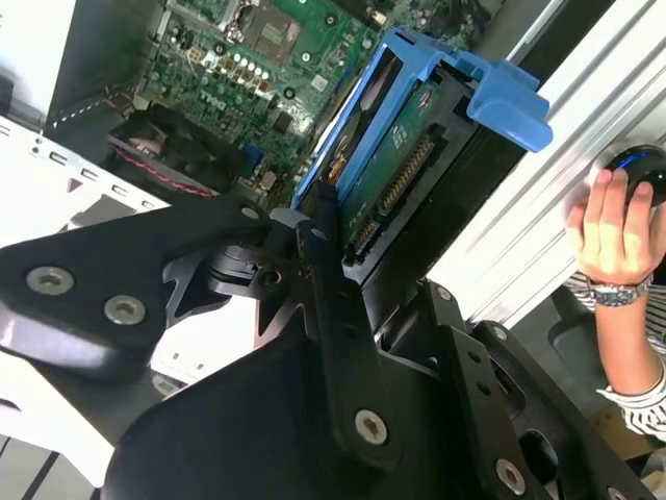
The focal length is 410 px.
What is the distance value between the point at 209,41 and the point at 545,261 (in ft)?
1.498

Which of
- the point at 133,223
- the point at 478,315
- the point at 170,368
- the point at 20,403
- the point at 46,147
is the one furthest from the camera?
the point at 170,368

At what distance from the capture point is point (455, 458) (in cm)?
7.2

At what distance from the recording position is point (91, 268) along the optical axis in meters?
0.072

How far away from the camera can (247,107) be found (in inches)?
16.06

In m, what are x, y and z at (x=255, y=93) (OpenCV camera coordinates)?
(-0.073, -0.150, 0.400)

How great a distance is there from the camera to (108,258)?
7.5 cm

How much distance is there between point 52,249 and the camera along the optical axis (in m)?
0.071

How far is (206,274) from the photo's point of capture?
0.337 feet

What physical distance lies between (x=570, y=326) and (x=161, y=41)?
67.0 cm

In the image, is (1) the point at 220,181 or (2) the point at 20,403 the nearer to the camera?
(2) the point at 20,403

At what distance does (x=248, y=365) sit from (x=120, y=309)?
2.3 centimetres

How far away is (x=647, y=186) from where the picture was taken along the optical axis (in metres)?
0.392

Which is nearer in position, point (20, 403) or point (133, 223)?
point (20, 403)

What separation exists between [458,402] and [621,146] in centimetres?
46.4

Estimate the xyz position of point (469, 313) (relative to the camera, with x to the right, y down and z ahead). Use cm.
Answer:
(19.0, 8.9, 56.4)

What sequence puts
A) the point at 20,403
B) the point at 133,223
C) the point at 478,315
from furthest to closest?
1. the point at 478,315
2. the point at 133,223
3. the point at 20,403

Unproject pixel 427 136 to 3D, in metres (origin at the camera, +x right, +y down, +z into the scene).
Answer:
(0.026, -0.029, 0.110)

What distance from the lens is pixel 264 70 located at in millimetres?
389

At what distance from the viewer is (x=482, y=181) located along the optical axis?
10.9 centimetres

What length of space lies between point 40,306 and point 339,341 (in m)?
0.049

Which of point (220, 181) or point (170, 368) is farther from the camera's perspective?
point (170, 368)

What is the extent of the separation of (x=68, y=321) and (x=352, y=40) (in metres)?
0.375
